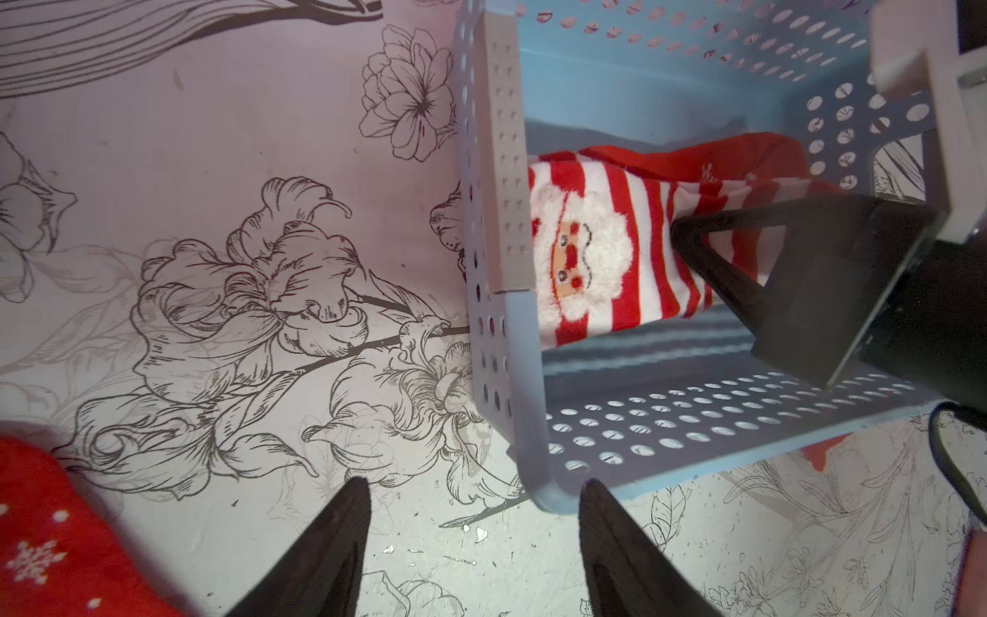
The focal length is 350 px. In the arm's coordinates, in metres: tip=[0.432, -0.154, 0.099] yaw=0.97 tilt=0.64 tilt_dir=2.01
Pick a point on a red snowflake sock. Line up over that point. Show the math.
Red snowflake sock: pixel (67, 573)
Spot straight below the gripper: (417, 421)
Offset right in the picture ≈ -0.127 m
Offset up in the picture ≈ -0.039 m
Picture right, in the arm's axes = (cos(yaw), sin(yaw)) = (cos(0.97), sin(0.97)) = (0.565, 0.825)
Picture up, in the arm's axes = (-sin(yaw), cos(yaw)) = (-0.825, 0.565)
Move = offset right * picture right + offset up * picture up = -0.127 * (0.565, 0.825) + (-0.039) * (-0.825, 0.565) = (-0.040, -0.127) m
Goal = tip + move = (0.432, -0.154) + (-0.040, -0.127) = (0.392, -0.281) m
Distance to move = sqrt((-0.040)^2 + (-0.127)^2) = 0.133 m
Lined up to begin with (within 0.02 m)? 0.133 >= 0.02, so no
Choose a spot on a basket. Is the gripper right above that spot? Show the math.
Basket: pixel (653, 405)
Spot straight below the gripper: (417, 421)
Offset right in the picture ≈ 0.115 m
Offset up in the picture ≈ 0.006 m
Picture right, in the arm's axes = (cos(yaw), sin(yaw)) = (cos(0.97), sin(0.97)) = (0.565, 0.825)
Picture up, in the arm's axes = (-sin(yaw), cos(yaw)) = (-0.825, 0.565)
Move = offset right * picture right + offset up * picture up = 0.115 * (0.565, 0.825) + 0.006 * (-0.825, 0.565) = (0.060, 0.098) m
Goal = tip + move = (0.432, -0.154) + (0.060, 0.098) = (0.492, -0.056) m
Distance to move = sqrt(0.060^2 + 0.098^2) = 0.115 m
Lined up (within 0.02 m)? 0.115 >= 0.02, so no
